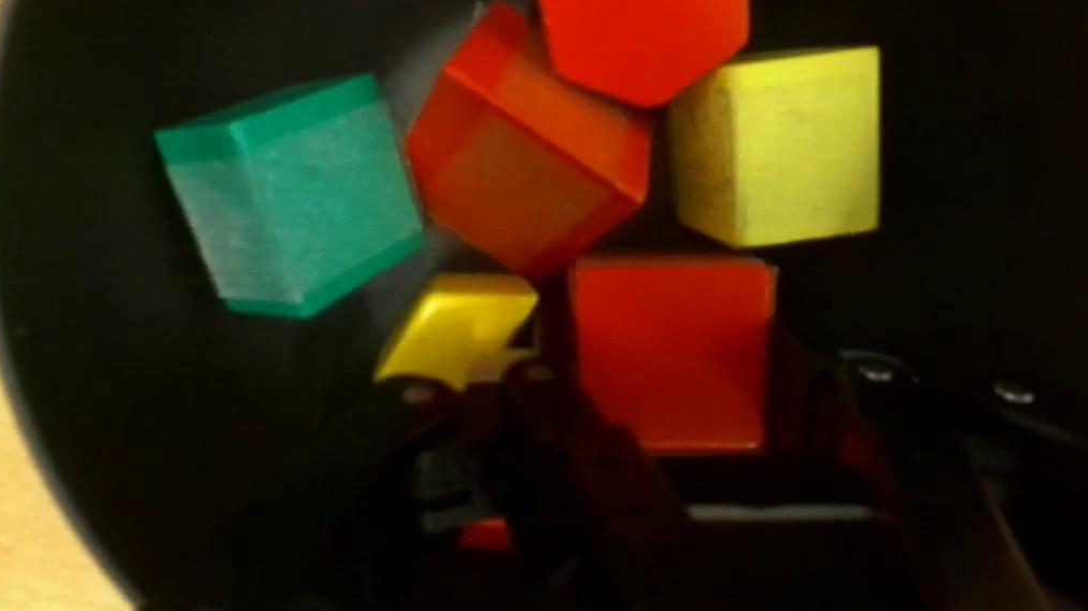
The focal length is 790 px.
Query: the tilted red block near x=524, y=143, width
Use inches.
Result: 1.6 inches
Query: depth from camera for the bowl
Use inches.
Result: 5.2 inches
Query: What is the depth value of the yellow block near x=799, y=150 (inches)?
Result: 5.3 inches
